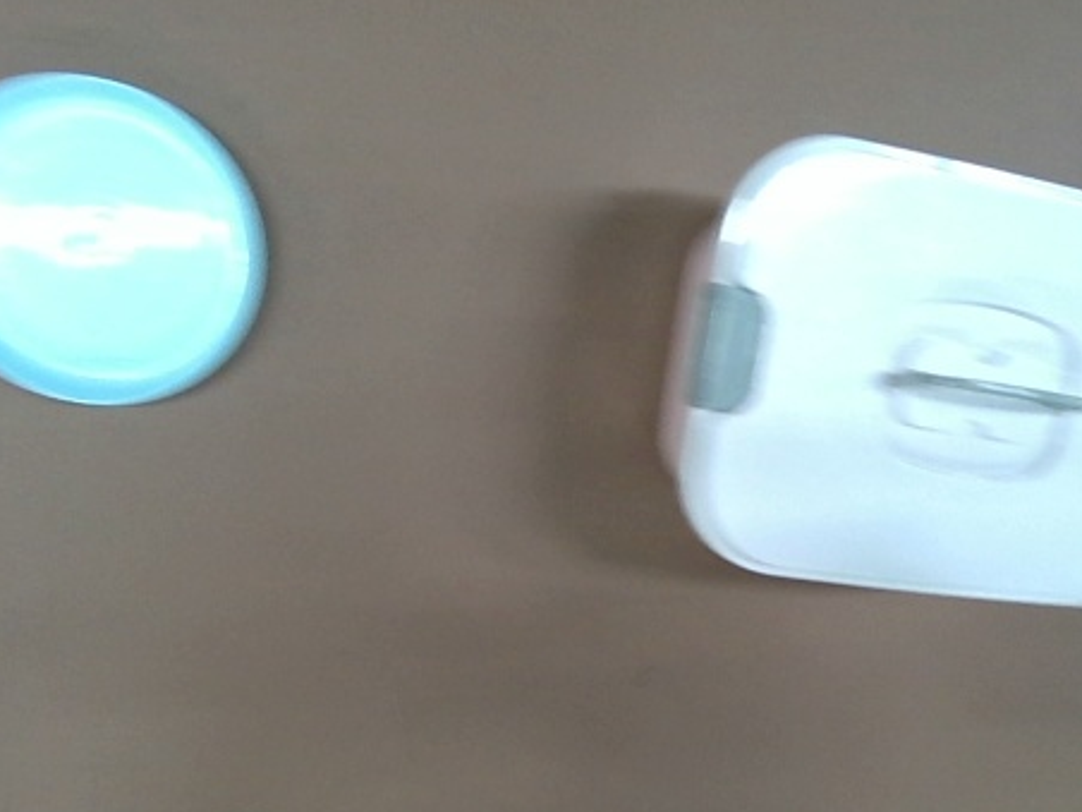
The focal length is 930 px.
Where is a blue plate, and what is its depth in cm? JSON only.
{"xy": [80, 226], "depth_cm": 54.1}
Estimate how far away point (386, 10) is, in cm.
55.8
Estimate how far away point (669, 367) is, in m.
0.642
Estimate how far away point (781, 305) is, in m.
0.488
